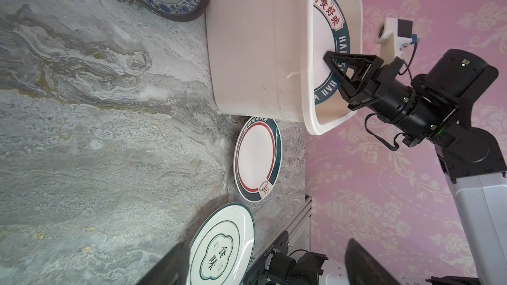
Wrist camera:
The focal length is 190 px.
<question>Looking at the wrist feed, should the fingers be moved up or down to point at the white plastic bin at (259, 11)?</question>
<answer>up</answer>
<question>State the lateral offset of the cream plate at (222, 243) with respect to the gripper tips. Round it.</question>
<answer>left by 0.08 m</answer>
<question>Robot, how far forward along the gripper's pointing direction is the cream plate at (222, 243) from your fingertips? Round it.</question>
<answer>0.18 m</answer>
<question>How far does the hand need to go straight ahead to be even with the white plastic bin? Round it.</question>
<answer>0.21 m</answer>
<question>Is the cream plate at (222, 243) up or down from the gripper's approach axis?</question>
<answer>down</answer>
